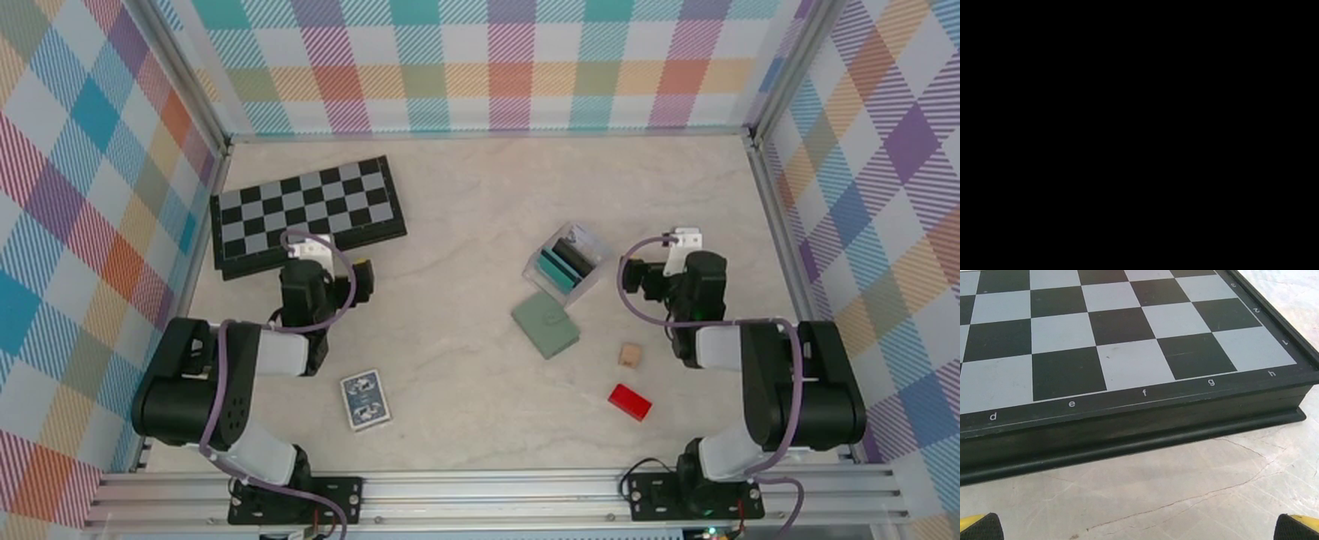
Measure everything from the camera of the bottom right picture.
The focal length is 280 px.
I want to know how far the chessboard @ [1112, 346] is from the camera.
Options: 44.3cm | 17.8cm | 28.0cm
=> 17.8cm
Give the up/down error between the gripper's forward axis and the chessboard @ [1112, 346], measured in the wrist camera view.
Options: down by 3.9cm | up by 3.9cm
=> up by 3.9cm
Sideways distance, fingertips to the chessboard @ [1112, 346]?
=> left by 1.5cm
